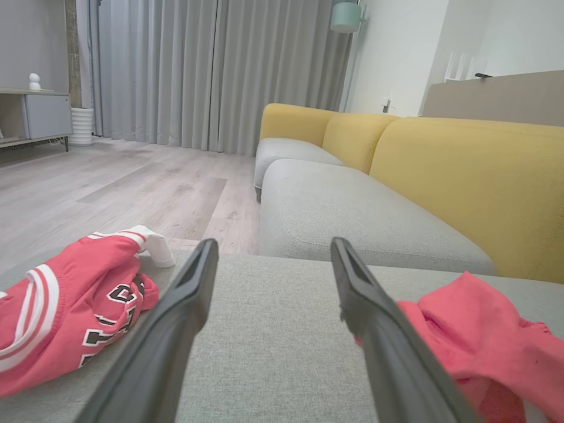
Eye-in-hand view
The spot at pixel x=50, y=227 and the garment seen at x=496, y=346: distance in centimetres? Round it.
152
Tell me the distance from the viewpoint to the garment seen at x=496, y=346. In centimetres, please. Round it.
17
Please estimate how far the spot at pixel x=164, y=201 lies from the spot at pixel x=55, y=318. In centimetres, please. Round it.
157
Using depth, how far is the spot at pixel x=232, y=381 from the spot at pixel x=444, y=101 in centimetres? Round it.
184
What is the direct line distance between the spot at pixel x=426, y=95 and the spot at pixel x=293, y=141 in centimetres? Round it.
105
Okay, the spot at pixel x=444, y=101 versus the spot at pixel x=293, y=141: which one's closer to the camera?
spot at pixel x=444, y=101
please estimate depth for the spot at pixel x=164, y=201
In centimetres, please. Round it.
169
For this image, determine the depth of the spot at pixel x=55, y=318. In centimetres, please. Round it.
22
